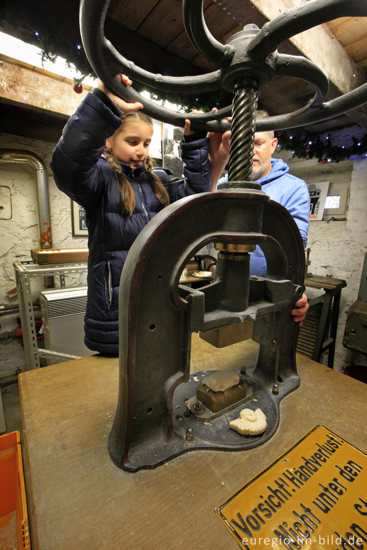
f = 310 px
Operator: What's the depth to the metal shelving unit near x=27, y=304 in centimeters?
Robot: 163.2
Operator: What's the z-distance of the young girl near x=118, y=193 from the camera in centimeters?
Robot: 103.7
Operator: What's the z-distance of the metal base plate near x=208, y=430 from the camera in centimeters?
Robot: 72.7
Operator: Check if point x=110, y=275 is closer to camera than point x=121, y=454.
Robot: Nope.
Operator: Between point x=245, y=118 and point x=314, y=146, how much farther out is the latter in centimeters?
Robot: 159.2
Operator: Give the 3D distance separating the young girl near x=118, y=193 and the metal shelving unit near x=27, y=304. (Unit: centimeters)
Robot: 95.9
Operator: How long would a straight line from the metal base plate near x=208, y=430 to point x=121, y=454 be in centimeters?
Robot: 20.7
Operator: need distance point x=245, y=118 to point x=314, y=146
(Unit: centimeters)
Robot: 189.5
